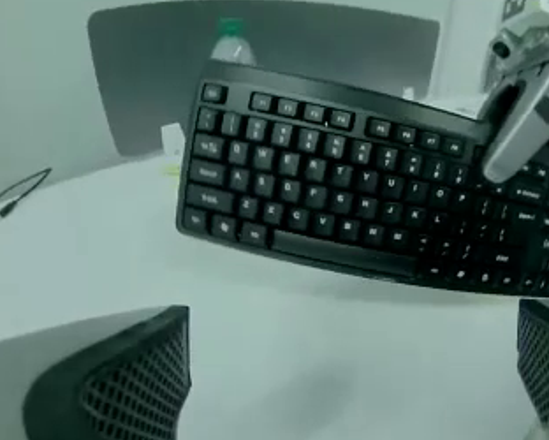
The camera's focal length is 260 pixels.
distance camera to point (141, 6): 31.8 cm.
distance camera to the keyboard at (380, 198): 17.7 cm.
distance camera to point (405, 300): 23.2 cm.
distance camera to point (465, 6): 66.8 cm.
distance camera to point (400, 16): 45.6 cm.
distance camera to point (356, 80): 53.3 cm.
